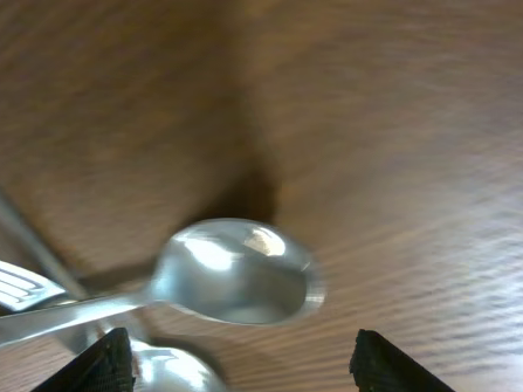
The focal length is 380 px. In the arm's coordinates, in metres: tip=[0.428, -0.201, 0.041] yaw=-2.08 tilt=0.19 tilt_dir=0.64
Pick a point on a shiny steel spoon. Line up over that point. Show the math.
Shiny steel spoon: pixel (235, 275)
Where the gripper would land: (261, 271)
Offset right in the image ~ -0.009 m
Offset up in the image ~ -0.003 m
Image right, in the arm's axes = (cos(yaw), sin(yaw)) = (cos(-2.08), sin(-2.08)) = (-0.487, -0.873)
Image up, in the arm's axes = (-sin(yaw), cos(yaw)) = (0.873, -0.487)
Move = offset right * image right + offset up * image up = -0.009 * (-0.487, -0.873) + (-0.003) * (0.873, -0.487) = (0.002, 0.009) m
Goal = tip + move = (0.428, -0.201) + (0.002, 0.009) = (0.430, -0.192) m
Length of the move = sqrt(0.002**2 + 0.009**2) = 0.009 m
Lined up before moving (within 0.02 m)? 0.009 < 0.02, so yes
